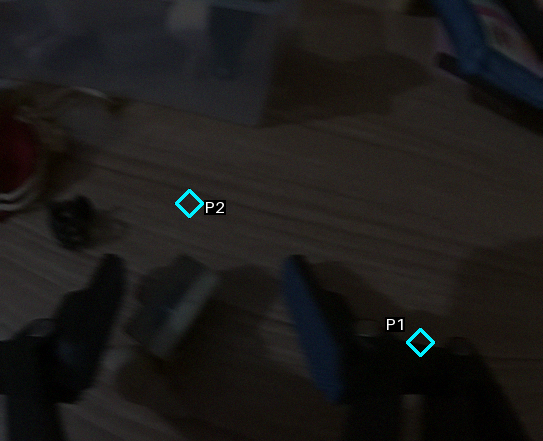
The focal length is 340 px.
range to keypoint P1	12.8 centimetres
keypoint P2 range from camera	14.9 centimetres
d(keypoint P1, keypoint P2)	12.0 centimetres
